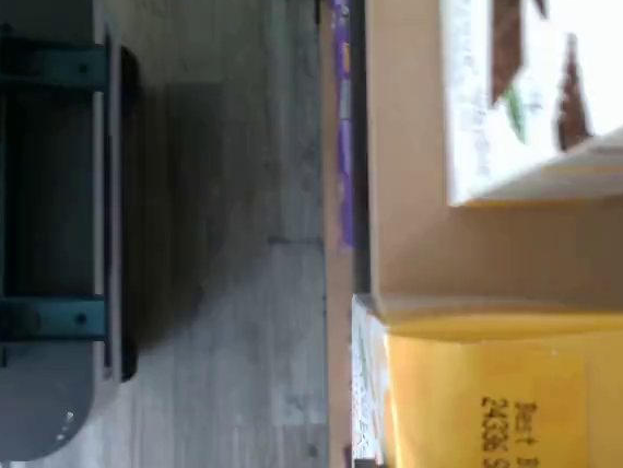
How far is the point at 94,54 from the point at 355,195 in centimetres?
42.2

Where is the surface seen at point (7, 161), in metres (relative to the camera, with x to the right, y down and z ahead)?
(-0.284, -0.068, 0.626)

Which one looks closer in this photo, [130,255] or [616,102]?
[616,102]

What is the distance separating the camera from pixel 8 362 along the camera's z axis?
0.632 meters

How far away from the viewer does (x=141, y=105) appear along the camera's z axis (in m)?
0.983

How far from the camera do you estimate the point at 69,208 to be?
0.647m

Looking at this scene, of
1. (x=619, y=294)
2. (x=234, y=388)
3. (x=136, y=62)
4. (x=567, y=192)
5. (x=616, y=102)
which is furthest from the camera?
(x=234, y=388)

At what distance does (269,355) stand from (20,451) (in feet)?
1.295

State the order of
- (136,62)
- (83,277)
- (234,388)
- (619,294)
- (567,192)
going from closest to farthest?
(567,192) < (619,294) < (83,277) < (136,62) < (234,388)

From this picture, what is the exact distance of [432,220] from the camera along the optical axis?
0.826ft

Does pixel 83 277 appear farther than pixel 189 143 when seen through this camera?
No

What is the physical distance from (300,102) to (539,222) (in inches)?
30.26

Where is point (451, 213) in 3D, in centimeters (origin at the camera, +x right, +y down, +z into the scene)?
(5.4, -0.8, 25.2)

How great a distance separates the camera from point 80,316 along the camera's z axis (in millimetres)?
613

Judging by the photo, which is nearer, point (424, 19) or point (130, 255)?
point (424, 19)

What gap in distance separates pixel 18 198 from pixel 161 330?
0.367 m

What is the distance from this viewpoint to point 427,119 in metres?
0.254

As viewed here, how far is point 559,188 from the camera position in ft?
0.648

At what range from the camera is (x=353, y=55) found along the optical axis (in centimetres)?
29.9

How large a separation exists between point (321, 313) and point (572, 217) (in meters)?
0.729

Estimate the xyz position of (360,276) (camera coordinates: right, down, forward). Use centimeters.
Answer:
(2.1, 1.9, 28.9)

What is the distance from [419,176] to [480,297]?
0.168ft

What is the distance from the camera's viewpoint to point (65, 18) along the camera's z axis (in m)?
0.653
